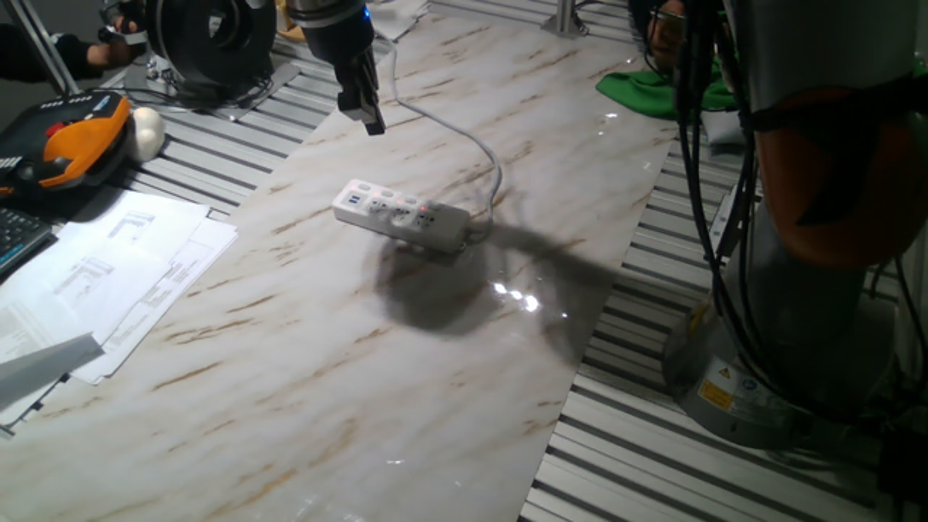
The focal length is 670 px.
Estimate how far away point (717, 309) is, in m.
0.713
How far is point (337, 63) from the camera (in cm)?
73.4
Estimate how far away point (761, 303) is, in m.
0.672
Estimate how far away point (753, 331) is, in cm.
68.0
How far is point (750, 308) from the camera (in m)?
0.678
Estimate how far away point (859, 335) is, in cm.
67.9
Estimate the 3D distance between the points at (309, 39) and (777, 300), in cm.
55.9
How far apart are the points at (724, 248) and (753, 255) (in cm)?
3.7
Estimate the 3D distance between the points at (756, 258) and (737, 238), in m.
0.032
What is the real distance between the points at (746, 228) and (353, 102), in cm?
44.5
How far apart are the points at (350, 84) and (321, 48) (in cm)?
4.9
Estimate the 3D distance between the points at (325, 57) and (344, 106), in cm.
5.6
